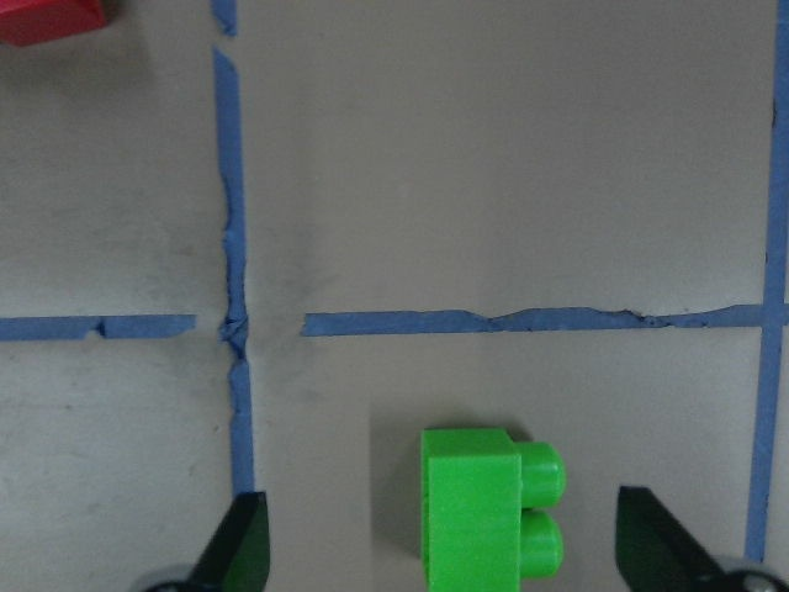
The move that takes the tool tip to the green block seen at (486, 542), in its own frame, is 2.4 cm right, 4.8 cm down and 6.4 cm forward.
